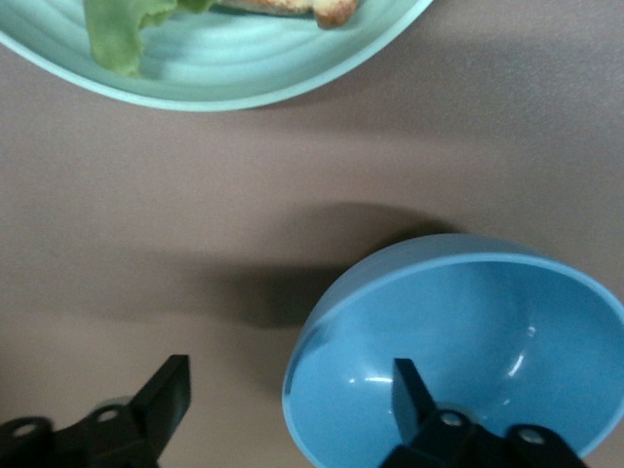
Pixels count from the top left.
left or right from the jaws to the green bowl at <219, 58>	Left
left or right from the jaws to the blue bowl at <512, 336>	Right
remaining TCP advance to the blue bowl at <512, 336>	26 millimeters
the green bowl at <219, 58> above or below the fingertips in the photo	Above
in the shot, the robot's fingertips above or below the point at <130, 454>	Above
